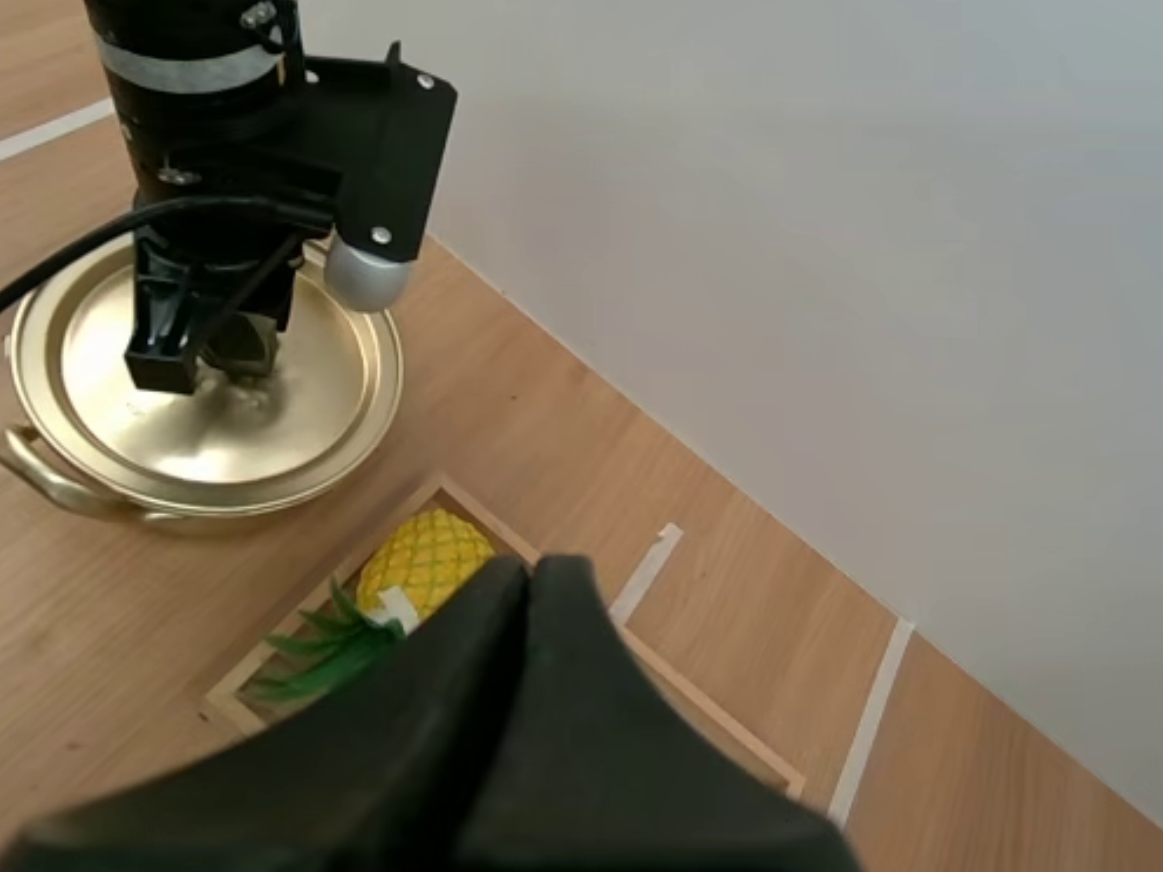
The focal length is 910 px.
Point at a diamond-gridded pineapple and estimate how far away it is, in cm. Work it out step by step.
Location: (437, 547)
Edges: (264, 697), (471, 524)
Apparent size = sqrt((471 - 264)^2 + (697 - 524)^2) = 270 px
Real size ≈ 11.6 cm
Distance from the camera = focal length * real size / apparent size = 910 * 11.6 / 270 = 39.1 cm
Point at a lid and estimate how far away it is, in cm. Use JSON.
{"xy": [249, 446], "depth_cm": 41.3}
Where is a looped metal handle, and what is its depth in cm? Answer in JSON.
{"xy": [15, 453], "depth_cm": 34.6}
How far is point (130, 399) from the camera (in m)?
0.401
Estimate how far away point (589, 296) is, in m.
0.579
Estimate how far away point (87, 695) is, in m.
0.389
